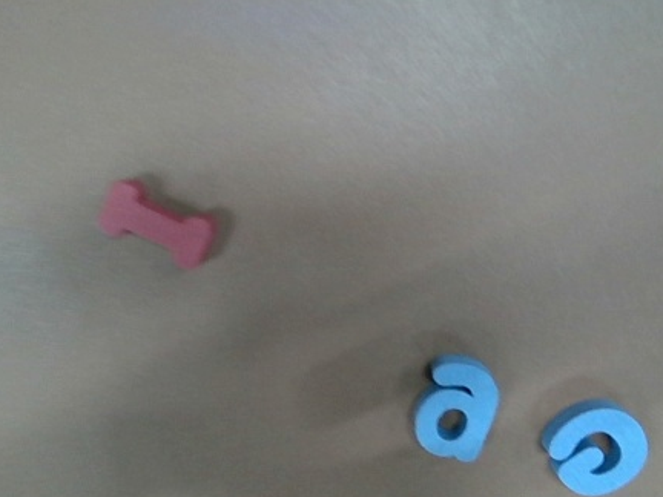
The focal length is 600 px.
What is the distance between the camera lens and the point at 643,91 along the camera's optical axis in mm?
172

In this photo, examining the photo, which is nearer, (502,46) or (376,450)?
(502,46)

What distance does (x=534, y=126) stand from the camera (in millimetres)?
175

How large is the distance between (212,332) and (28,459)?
0.081 metres

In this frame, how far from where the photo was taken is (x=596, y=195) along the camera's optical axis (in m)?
0.178

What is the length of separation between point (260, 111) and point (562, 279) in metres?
0.106

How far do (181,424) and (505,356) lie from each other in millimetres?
110

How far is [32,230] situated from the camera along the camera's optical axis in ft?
0.616

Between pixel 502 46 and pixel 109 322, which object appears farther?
pixel 109 322

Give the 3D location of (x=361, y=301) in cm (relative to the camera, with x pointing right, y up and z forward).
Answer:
(1.0, -1.7, 18.7)

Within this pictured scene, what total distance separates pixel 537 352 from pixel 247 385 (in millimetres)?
95

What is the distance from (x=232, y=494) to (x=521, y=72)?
16.6cm

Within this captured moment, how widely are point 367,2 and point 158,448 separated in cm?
15.6

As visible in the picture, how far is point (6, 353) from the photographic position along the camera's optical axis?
0.196m

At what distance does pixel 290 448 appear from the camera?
19.8cm

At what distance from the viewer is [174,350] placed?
0.633ft

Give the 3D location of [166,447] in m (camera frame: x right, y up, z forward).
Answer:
(-0.056, -0.068, 0.199)

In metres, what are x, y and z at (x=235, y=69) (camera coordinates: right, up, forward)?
(-0.027, 0.051, 0.176)

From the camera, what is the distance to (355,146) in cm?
17.9

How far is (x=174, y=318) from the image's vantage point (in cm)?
19.1
